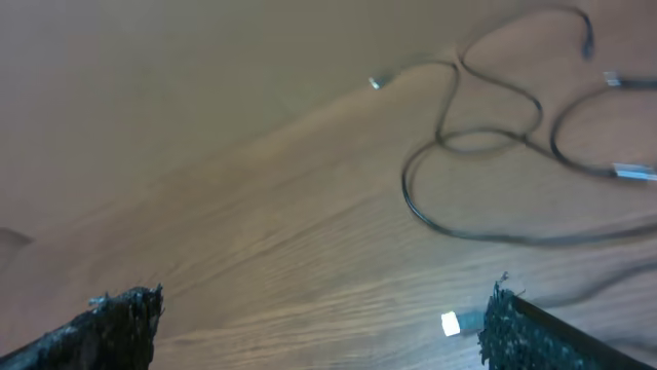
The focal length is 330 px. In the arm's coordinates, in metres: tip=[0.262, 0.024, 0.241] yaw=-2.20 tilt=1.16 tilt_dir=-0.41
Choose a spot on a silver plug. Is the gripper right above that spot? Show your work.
Silver plug: pixel (450, 324)
Spot straight below the gripper: below the image
Error right in the image ≈ 0.003 m
Error up in the image ≈ 0.060 m
Image right, in the arm's axes = (cos(yaw), sin(yaw)) = (cos(-2.20), sin(-2.20)) = (-0.589, -0.808)
Image up, in the arm's axes = (-sin(yaw), cos(yaw)) = (0.808, -0.589)
Move = error right * image right + error up * image up = 0.003 * (-0.589, -0.808) + 0.060 * (0.808, -0.589) = (0.047, -0.038) m
Goal = tip + move = (0.262, 0.024) + (0.047, -0.038) = (0.309, -0.014) m
Distance to move = sqrt(0.047^2 + (-0.038)^2) = 0.060 m
Lined up (within 0.02 m)? 0.060 >= 0.02, so no
